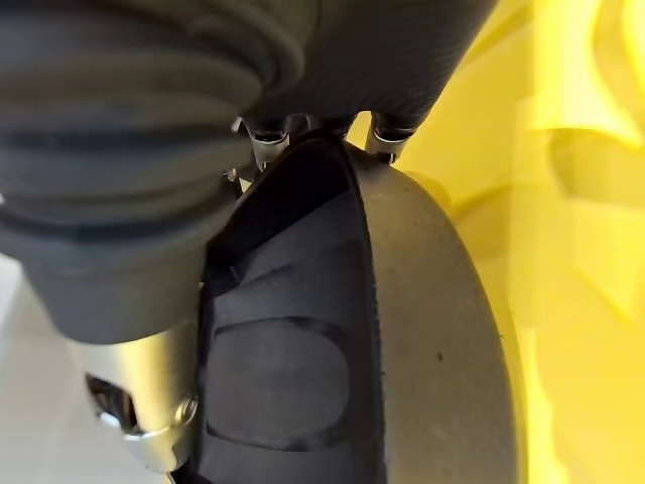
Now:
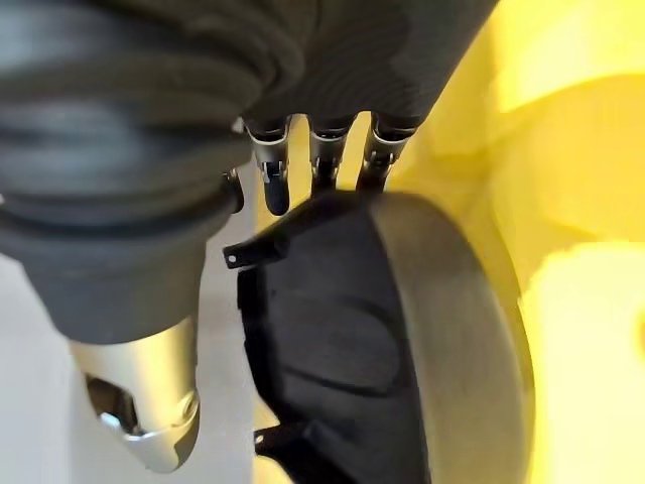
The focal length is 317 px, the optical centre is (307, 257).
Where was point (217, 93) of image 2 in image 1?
on the gripper
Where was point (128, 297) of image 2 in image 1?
on the gripper
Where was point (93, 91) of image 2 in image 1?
on the gripper
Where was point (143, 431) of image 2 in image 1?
on the gripper
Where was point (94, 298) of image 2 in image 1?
on the gripper
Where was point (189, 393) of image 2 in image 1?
on the gripper
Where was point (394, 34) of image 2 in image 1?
on the gripper
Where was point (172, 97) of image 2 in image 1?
on the gripper
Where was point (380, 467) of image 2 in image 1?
out of view
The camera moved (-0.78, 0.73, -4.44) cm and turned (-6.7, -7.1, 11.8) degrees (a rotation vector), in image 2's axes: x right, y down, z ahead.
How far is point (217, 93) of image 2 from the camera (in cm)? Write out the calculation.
Same point in image 1: it moves with the camera, so can't triangulate
Estimated depth: about 4.9 cm
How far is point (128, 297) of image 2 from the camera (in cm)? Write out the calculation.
Same point in image 1: it moves with the camera, so can't triangulate
Estimated depth: about 6.0 cm
